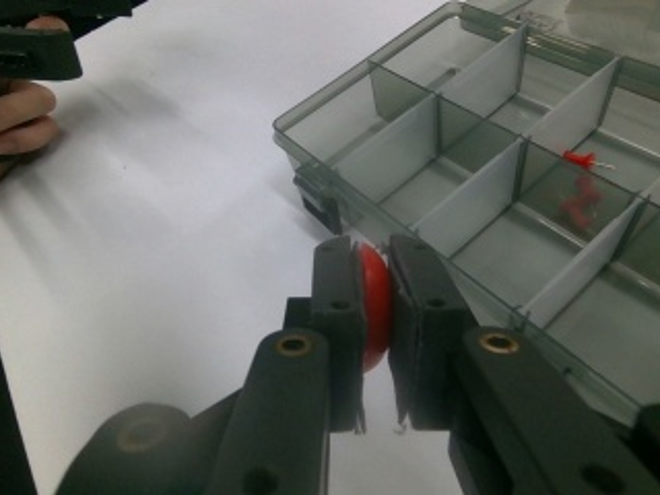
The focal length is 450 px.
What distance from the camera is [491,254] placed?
198 mm

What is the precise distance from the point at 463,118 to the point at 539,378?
6.46 inches

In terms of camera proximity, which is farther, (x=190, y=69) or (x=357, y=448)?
(x=190, y=69)

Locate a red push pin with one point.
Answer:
[372, 304]

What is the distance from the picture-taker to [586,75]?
21.6 centimetres

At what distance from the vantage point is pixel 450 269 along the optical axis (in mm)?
156

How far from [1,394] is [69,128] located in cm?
19.8

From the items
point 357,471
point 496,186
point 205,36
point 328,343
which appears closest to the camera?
point 328,343

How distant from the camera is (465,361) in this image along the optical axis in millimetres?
69

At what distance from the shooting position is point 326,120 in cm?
24.0

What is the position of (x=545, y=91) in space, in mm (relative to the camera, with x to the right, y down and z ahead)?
(120, -86, 247)

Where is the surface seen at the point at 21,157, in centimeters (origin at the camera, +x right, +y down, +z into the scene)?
(-22.9, -6.7, 33.1)

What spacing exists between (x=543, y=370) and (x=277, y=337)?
0.131ft

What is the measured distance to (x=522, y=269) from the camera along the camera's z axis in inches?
7.53

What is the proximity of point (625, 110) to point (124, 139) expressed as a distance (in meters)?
0.310

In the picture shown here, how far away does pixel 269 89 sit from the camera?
30.9cm

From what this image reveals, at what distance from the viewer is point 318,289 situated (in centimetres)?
8.4

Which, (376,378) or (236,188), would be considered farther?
(236,188)
